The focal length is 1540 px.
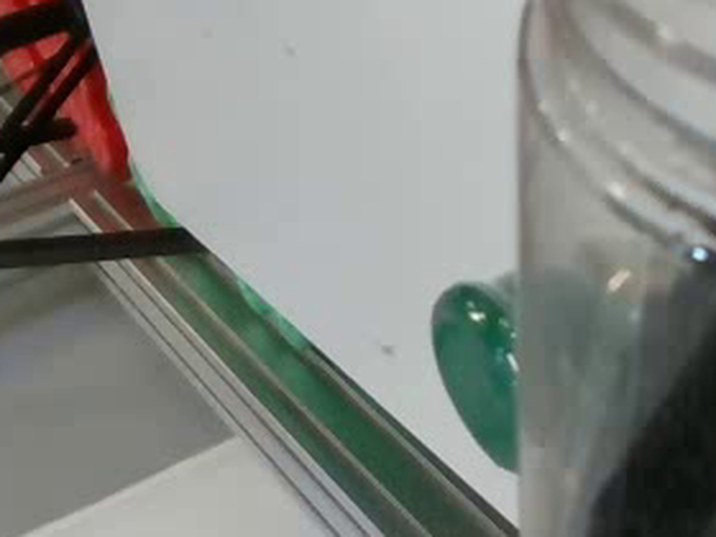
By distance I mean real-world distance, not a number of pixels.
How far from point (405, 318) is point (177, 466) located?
397 mm

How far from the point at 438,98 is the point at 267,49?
5.24 inches

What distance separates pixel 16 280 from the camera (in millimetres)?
1139

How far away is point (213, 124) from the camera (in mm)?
691

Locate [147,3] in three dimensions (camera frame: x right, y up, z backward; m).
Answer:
(-0.094, 0.118, -0.710)

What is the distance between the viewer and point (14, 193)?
3.746 feet

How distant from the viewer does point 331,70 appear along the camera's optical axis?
54.4 cm

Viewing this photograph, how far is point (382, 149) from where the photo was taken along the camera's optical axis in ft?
1.75

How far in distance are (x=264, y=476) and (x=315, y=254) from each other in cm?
31.0

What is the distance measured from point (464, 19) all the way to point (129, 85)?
380 millimetres

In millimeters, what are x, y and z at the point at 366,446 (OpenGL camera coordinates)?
(5, -95, -821)

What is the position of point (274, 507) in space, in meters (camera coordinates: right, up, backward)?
(-0.048, -0.138, -0.892)

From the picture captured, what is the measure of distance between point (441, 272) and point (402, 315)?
5.4cm

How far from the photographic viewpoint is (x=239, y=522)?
88.8cm

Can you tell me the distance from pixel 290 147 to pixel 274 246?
77 millimetres

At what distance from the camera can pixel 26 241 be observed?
0.83 meters

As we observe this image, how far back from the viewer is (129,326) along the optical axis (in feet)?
3.54

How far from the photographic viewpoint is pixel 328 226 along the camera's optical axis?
61.0 cm
